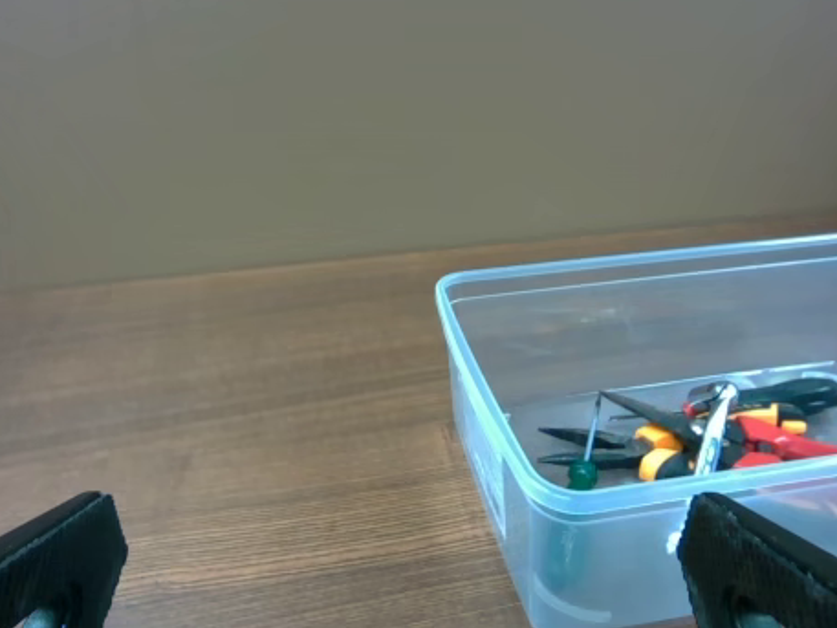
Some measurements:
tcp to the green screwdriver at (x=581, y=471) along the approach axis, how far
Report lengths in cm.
The green screwdriver at (x=581, y=471): 17.5 centimetres.
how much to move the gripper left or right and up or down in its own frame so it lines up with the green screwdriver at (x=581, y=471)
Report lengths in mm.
You'd move 93 millimetres right and 142 millimetres down.
